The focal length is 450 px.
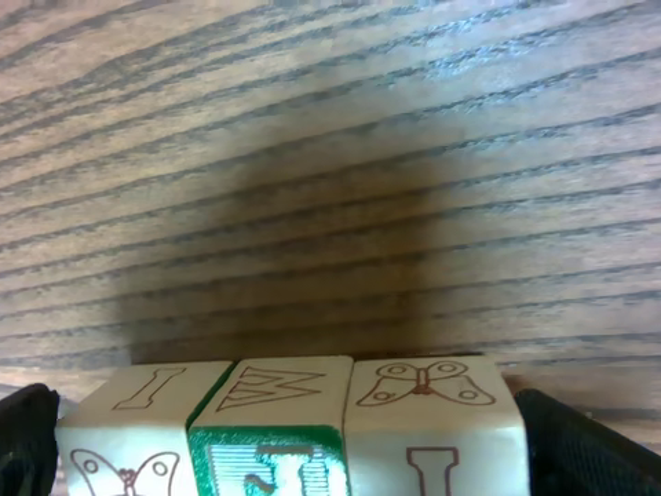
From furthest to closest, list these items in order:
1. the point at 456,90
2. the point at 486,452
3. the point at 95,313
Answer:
the point at 95,313 → the point at 456,90 → the point at 486,452

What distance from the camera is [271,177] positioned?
0.10m

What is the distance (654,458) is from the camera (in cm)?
7.1

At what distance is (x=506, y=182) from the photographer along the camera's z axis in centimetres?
9.8

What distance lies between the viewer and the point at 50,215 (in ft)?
0.37

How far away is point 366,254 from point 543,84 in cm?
5.0

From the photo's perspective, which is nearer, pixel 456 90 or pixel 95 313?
pixel 456 90

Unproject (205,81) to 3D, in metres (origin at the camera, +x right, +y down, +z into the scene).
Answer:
(-0.029, -0.038, 0.101)

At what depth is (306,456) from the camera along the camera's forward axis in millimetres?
76

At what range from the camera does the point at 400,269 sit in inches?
4.08

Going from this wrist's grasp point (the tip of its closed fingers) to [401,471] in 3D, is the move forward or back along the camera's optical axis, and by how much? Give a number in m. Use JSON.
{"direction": "back", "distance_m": 0.019}

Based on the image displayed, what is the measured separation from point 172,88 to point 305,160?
36mm

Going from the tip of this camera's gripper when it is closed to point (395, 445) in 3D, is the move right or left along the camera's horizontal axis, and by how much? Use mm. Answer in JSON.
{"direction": "right", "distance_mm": 19}

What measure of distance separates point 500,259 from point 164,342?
0.09m

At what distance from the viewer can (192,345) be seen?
0.11 m

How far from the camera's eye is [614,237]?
0.318 ft

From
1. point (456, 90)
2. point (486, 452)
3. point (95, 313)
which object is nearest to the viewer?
point (486, 452)

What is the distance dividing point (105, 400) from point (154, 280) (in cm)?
3.2

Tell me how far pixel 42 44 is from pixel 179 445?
100mm

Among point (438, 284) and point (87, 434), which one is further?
point (438, 284)

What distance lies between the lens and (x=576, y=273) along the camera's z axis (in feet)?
0.33

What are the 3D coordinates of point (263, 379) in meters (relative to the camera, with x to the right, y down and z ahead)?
(-0.015, 0.029, 0.097)

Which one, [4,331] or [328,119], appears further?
[4,331]

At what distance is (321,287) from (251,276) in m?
0.02

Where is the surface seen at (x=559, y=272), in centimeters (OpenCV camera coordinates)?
(4.9, 0.5, 10.0)

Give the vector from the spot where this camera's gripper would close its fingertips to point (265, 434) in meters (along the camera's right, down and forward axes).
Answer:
(-0.003, -0.002, -0.018)

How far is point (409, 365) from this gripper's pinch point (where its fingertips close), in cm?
2.7
